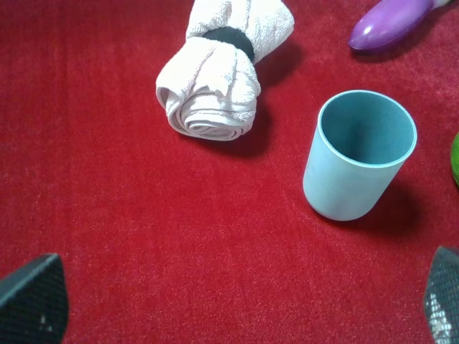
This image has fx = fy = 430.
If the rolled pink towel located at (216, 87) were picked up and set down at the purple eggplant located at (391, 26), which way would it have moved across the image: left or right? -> right
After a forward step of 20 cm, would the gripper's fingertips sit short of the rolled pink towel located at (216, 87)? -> yes
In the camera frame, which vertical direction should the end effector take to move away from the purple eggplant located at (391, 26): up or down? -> down
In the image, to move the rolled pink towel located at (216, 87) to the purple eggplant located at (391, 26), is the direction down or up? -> up
